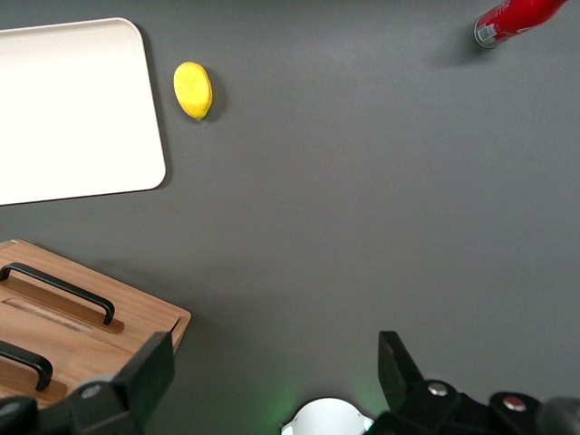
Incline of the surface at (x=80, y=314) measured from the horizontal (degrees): 88
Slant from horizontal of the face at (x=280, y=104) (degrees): 0
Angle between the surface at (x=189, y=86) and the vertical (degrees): 81
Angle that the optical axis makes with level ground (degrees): 78
